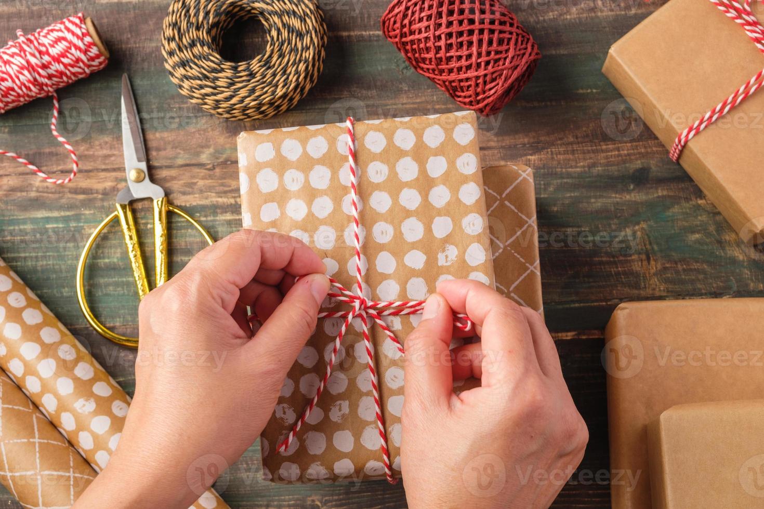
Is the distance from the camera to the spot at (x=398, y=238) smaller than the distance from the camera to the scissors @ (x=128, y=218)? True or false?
True
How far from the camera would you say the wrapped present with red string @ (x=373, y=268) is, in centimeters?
36.2 cm
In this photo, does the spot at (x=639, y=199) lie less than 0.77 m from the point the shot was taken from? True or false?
True
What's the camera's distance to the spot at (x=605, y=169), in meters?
0.460 m
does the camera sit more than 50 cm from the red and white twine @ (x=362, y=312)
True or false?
False
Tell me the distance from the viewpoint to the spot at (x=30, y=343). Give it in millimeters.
426 mm
